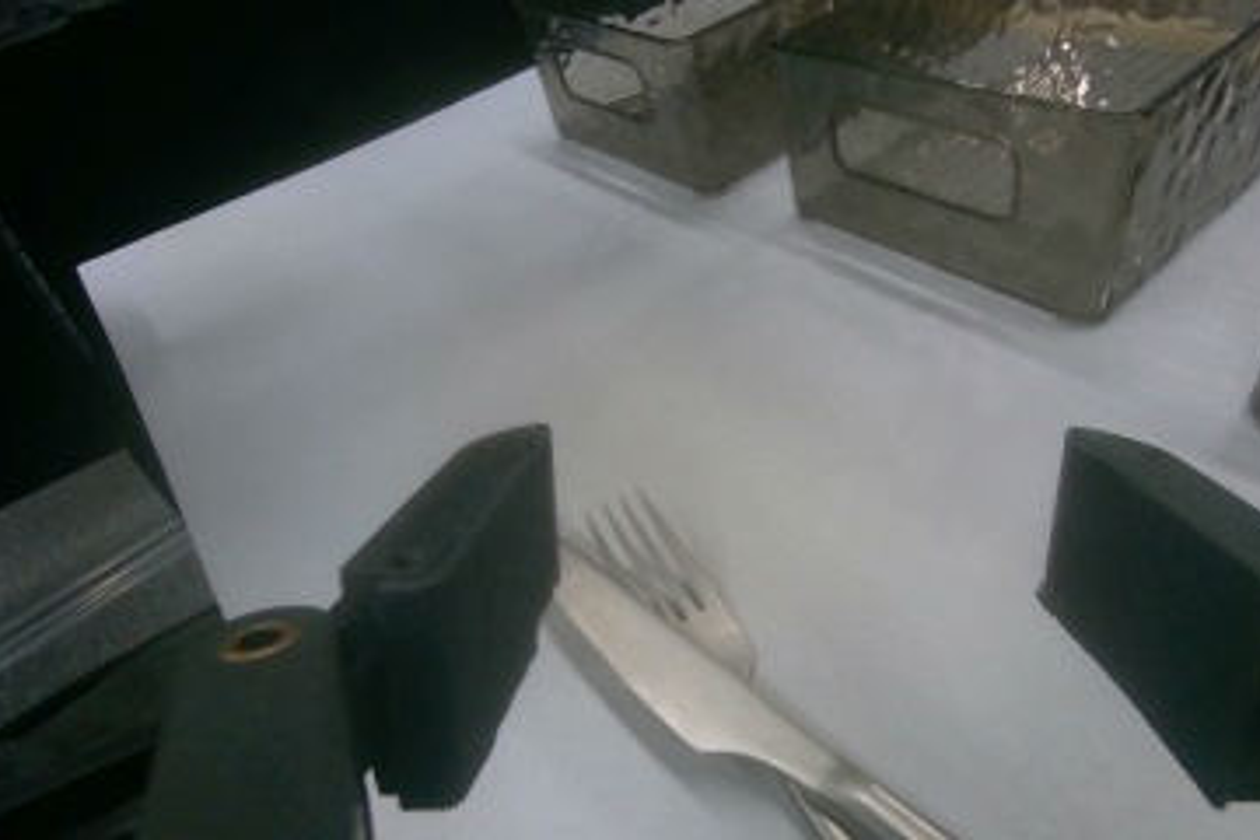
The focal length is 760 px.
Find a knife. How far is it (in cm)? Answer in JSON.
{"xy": [715, 712], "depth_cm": 17.9}
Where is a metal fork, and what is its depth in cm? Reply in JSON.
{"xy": [656, 568], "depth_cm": 22.6}
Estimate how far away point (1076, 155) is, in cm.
22.8
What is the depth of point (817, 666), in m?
0.196
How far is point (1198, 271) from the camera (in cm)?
27.8
